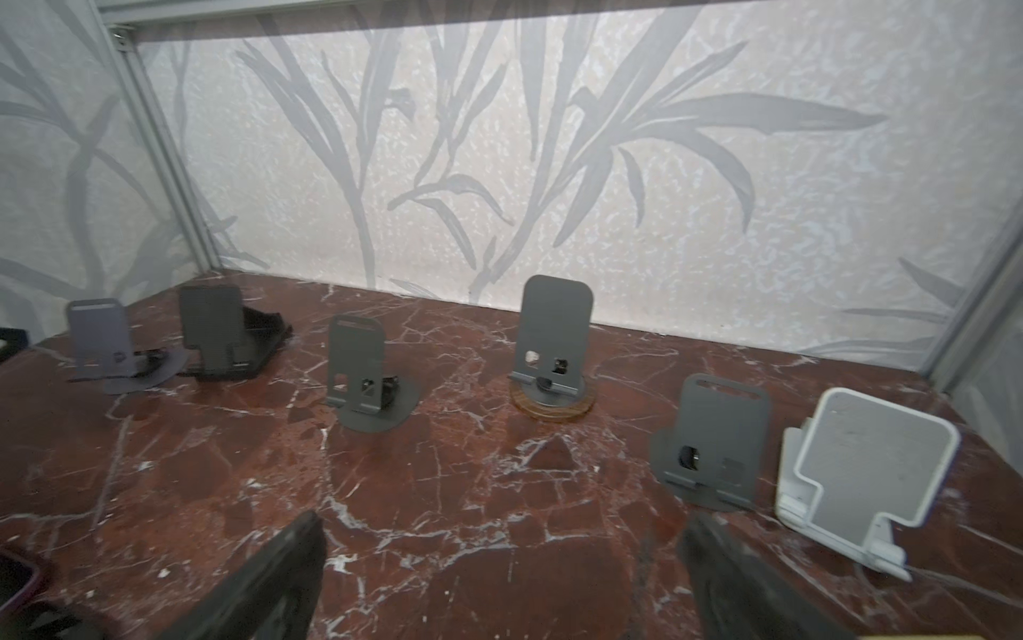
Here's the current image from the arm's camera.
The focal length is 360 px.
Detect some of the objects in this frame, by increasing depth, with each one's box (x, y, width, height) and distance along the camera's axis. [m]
1. gray phone stand: [649, 374, 122, 137]; 0.274 m
2. gray phone stand: [326, 315, 94, 118]; 0.343 m
3. gray phone stand: [509, 275, 86, 145]; 0.361 m
4. round wooden coaster: [509, 378, 87, 44]; 0.384 m
5. gray phone stand: [66, 299, 122, 96]; 0.396 m
6. black phone stand: [179, 285, 112, 95]; 0.417 m

